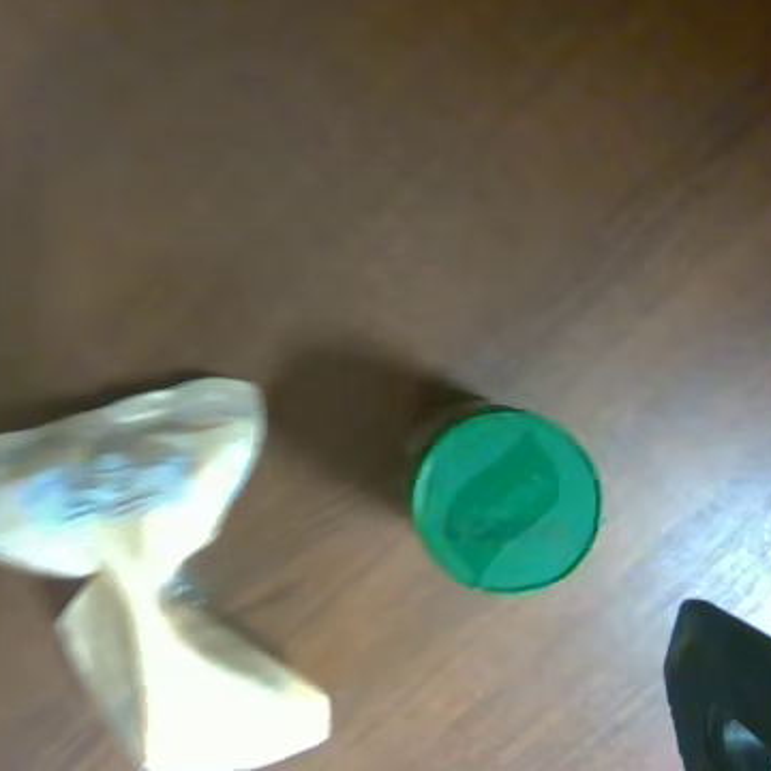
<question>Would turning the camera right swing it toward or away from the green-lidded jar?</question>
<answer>toward</answer>
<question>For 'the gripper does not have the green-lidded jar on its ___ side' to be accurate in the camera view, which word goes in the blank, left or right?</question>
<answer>left</answer>
